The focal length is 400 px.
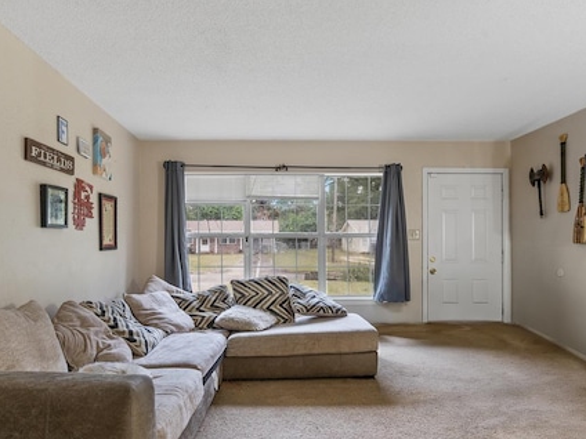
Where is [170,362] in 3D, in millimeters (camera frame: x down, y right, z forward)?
(901, -769, 2397)

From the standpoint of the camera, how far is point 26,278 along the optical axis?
7.72ft

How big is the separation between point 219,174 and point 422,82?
2589 mm

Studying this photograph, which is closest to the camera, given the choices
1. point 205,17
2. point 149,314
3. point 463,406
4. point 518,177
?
point 205,17

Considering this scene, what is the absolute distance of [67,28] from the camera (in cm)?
227

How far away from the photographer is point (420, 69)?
2854 millimetres

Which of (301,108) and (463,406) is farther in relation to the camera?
(301,108)

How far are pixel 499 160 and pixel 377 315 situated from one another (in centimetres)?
240

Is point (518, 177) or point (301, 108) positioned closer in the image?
point (301, 108)

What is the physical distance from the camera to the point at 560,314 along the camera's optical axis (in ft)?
13.1

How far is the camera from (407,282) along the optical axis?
4725 millimetres

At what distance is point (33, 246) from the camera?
96.4 inches

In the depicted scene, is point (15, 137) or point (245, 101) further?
point (245, 101)

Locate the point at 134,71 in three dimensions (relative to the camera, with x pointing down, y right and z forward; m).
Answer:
(-1.02, -1.11, 2.83)

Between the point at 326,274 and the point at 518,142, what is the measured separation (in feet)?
8.95

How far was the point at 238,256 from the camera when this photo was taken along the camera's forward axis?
4.85 meters

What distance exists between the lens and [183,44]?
8.05 feet

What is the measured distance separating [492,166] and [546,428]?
3.38 metres

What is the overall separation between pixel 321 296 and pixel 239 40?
2.54 m

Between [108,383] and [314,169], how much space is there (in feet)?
12.4

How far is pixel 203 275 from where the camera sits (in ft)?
15.8

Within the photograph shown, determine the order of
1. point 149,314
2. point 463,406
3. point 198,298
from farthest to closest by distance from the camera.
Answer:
point 198,298 > point 149,314 > point 463,406

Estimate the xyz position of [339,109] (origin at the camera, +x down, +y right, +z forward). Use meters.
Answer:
(-0.98, 0.41, 3.69)
